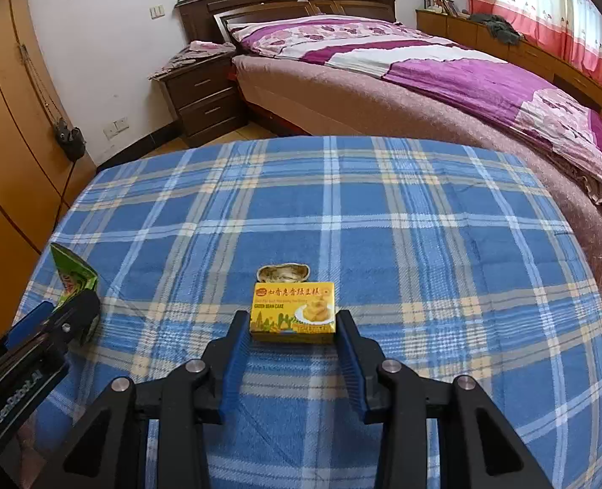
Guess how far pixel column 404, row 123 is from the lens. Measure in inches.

24.0

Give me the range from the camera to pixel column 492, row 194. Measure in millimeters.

181

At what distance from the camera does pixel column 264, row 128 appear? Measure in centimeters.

142.1

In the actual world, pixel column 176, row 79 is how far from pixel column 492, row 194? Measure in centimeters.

151.5

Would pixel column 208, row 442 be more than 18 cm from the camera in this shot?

no

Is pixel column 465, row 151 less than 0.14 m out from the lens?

no

